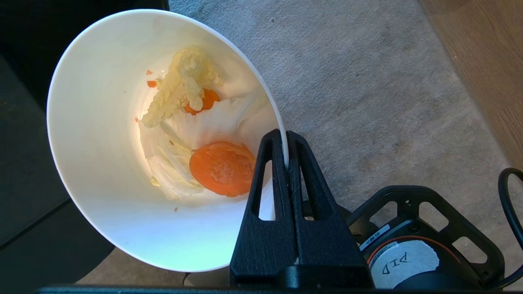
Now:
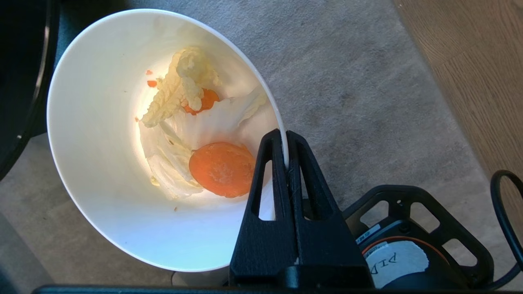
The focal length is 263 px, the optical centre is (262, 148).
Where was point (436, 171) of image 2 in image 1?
[489, 215]
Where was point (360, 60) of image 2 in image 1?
[416, 111]
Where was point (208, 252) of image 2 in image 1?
moved
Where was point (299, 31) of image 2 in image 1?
[355, 83]
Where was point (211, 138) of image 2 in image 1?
moved
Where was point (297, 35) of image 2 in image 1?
[353, 87]
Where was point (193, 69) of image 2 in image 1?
moved
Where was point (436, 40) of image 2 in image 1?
[493, 92]
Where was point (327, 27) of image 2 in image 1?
[383, 80]
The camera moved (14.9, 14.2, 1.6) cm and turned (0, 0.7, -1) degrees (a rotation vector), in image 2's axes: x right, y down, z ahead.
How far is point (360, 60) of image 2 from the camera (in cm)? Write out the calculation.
Same point in image 1: (416, 111)
Lens distortion: small
Without the rotation = (416, 111) rotated by (0, -0.7, 1) degrees = (412, 114)
Parallax in y = 114 - 60 = 54 px
Pixels from centre = 114 - 148 = -34 px
Depth = (focal length * move down - pixels from centre * move ahead) / parallax = (263 * 14.2 - (-34) * 1.6) / 54 = (3734.6 - (-54.4)) / 54 = 3789 / 54 = 70.2 cm
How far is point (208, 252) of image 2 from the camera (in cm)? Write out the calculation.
Same point in image 1: it moved, so can't triangulate
Depth by eye ~ 14.6 cm
